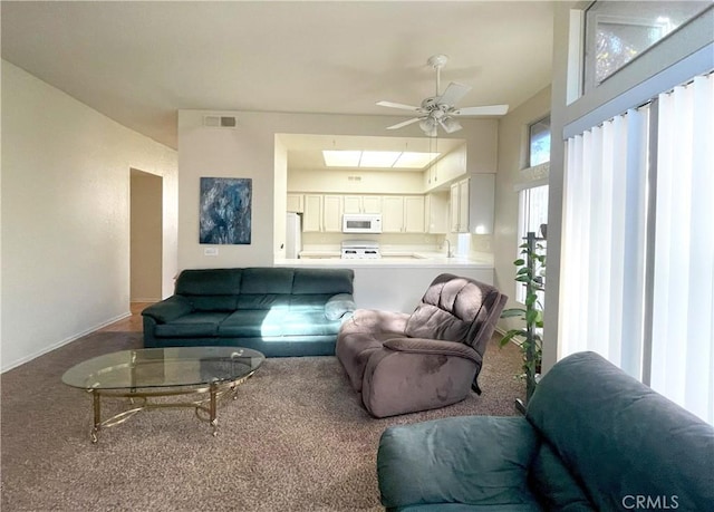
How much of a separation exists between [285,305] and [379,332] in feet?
4.49

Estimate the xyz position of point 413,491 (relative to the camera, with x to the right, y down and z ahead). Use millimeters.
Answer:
(200, 836, 1267)

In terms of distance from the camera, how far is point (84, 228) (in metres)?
4.41

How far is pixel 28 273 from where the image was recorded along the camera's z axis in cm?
358

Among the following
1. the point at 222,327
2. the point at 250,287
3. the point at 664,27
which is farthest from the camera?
the point at 250,287

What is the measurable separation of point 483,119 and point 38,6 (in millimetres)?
4553

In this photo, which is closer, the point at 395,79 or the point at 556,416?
the point at 556,416

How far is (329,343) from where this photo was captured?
3.79m

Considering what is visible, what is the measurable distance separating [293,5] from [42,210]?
3395 millimetres

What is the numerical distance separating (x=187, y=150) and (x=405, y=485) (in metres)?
4.56

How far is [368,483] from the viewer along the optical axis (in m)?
1.89

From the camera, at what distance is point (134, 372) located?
2562mm

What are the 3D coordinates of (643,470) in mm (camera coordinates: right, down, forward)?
(768, 575, 958)

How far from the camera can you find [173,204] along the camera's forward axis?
259 inches

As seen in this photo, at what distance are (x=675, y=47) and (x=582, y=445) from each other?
1627 millimetres

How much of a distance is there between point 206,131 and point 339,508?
4.40 m

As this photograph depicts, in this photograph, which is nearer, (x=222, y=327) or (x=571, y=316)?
(x=571, y=316)

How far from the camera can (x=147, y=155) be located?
581cm

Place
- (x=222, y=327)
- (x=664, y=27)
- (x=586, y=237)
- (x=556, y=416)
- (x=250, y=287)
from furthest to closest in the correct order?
(x=250, y=287) > (x=222, y=327) > (x=586, y=237) > (x=664, y=27) > (x=556, y=416)

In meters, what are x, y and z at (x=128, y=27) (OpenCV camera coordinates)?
(-1.74, -1.75, 2.72)

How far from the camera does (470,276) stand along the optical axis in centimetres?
482

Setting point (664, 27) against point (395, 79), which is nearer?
point (664, 27)

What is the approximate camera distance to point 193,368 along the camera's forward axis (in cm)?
264
